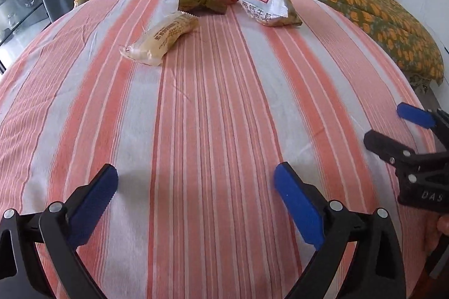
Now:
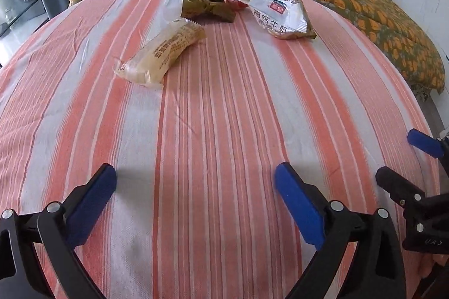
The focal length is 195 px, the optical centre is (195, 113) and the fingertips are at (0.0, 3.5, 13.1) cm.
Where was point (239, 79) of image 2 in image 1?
[228, 58]
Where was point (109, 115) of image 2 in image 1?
[116, 88]
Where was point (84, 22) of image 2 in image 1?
[91, 19]
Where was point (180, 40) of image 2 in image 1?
[177, 26]
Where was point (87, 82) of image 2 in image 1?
[96, 66]
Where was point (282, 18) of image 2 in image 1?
[267, 6]
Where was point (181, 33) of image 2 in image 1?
[177, 21]
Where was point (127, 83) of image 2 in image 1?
[132, 63]
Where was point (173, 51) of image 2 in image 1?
[170, 35]
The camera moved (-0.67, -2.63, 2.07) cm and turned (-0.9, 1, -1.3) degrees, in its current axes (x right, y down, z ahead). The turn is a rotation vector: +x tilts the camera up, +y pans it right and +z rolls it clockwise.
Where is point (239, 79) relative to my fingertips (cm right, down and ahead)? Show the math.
Match in image 1: (228, 58)
Lens distortion: too large to triangulate
Depth ≈ 15.6 cm
Right of the camera = (x − centre x) × depth ÷ focal length = (239 − 195) × 15.6 ÷ 195 = 3.5 cm
Down from the camera = (y − centre y) × depth ÷ focal length = (79 − 113) × 15.6 ÷ 195 = -2.7 cm
Offset = (right, down, depth) − fingertips = (3.5, -2.7, 15.6) − (0.0, 3.5, 13.1) = (3.5, -6.2, 2.5) cm
Would closing now pinch that exact spot? no
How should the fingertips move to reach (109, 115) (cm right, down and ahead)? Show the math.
Match in image 1: (116, 88)
Lens distortion: small
With the camera's turn undone = (116, 88) rotated by (0.9, -1, 1.3) degrees = (112, 83)
Parallax in y = 83 − 115 = -32 px
Pixels from centre = 83 − 113 = -30 px
Depth = (focal length × move down − pixels from centre × move ahead) ÷ parallax = (195 × (-2.63) − (-30) × 2.07) ÷ (-32) = (-512.85 − (-62.1)) ÷ (-32) = -450.75 ÷ (-32) = 14.1 cm
Right of the camera ≈ -6.7 cm
Down from the camera ≈ 0.1 cm
Offset = (right, down, depth) − fingertips = (-6.7, 0.1, 14.1) − (0.0, 3.5, 13.1) = (-6.7, -3.4, 1.0) cm
Would closing now pinch that exact spot? no
